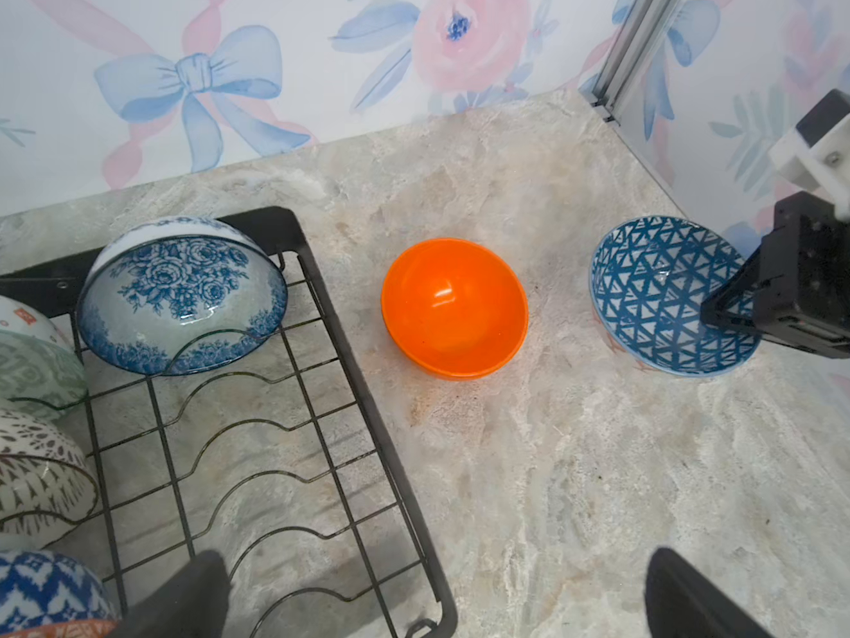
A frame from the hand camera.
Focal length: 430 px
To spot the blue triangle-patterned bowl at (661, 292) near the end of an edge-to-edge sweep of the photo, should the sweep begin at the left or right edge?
left
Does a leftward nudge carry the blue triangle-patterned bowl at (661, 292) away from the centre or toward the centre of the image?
toward the centre
